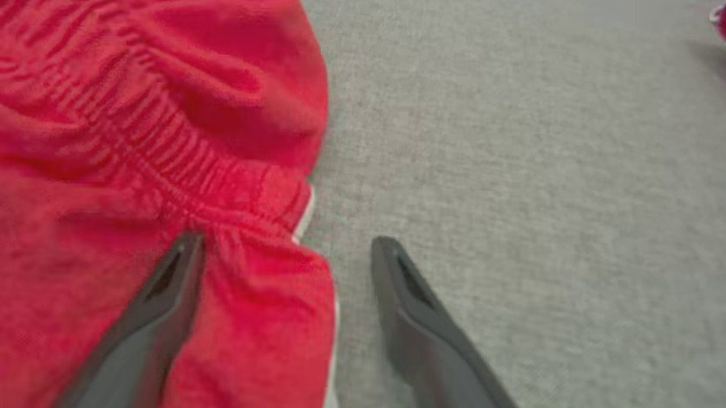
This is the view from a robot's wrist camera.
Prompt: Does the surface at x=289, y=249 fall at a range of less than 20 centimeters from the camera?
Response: yes

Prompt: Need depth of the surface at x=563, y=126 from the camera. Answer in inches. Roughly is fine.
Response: about 6 inches

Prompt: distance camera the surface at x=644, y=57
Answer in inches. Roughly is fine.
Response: about 7 inches

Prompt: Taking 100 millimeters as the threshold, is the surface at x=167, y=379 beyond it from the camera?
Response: no

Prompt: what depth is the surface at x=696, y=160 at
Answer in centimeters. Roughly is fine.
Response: about 15 centimeters

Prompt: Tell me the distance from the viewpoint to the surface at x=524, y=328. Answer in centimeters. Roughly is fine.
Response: about 10 centimeters

